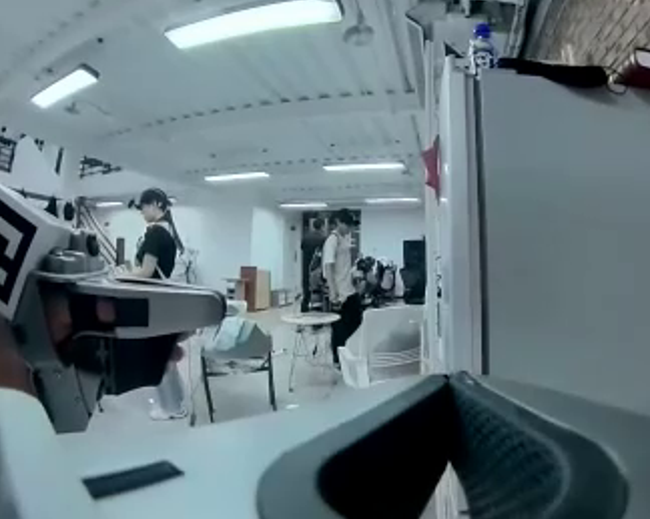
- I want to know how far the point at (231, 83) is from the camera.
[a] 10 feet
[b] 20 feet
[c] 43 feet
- a
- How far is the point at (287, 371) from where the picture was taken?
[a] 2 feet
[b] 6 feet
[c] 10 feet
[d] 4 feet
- c
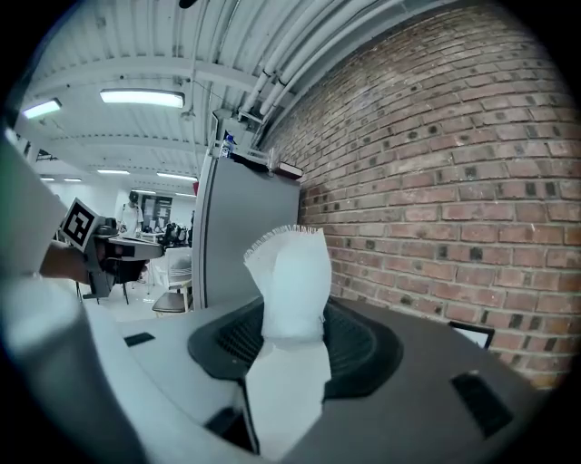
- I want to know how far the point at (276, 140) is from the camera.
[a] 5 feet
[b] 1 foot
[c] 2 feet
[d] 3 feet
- a
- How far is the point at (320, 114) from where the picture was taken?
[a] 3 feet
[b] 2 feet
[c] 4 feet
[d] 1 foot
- a
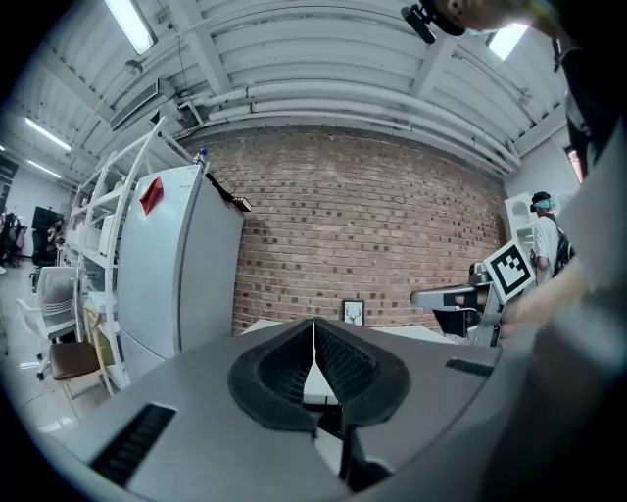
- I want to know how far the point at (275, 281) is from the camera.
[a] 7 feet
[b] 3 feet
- b
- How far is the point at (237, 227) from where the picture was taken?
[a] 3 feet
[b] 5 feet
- a
